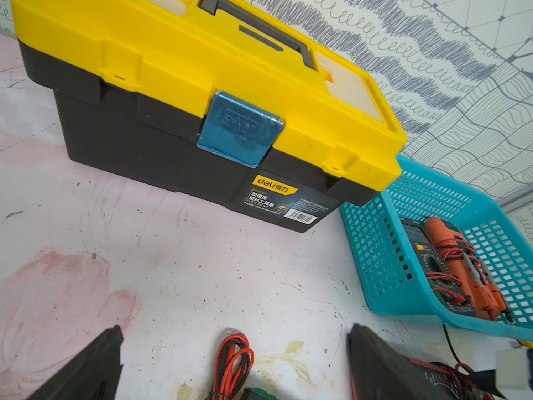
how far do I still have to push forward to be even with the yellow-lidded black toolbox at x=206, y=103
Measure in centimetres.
Along the gripper's pointing direction, the yellow-lidded black toolbox at x=206, y=103 lies ahead of the fingertips by 15.0 centimetres.
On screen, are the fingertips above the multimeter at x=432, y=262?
No.
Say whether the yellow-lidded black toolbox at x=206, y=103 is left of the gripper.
yes
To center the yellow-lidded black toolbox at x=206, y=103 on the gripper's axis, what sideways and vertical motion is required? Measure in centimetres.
The in-plane displacement from the gripper axis to the yellow-lidded black toolbox at x=206, y=103 amounts to 2.5 centimetres left and 6.9 centimetres up.
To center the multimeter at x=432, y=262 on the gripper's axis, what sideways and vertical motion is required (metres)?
The in-plane displacement from the gripper axis to the multimeter at x=432, y=262 amounts to 0.325 metres right and 0.171 metres down.
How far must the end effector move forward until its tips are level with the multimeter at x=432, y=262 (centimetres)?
The forward offset of the multimeter at x=432, y=262 from the gripper's fingertips along the approach axis is 25.3 centimetres.
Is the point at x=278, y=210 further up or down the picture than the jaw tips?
The point at x=278, y=210 is further up in the picture.
